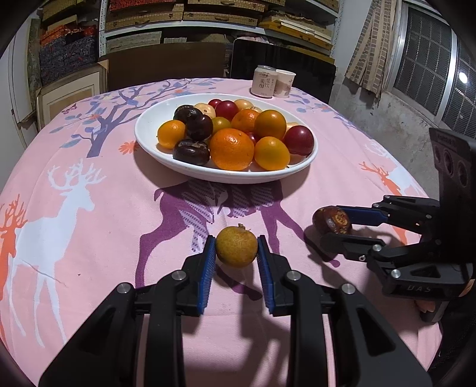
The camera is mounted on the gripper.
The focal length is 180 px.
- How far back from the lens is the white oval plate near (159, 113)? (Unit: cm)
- Around 25.0 centimetres.
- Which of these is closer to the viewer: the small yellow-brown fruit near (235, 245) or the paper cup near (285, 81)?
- The closer one is the small yellow-brown fruit.
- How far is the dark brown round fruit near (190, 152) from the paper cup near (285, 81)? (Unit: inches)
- Roughly 17.2 inches.
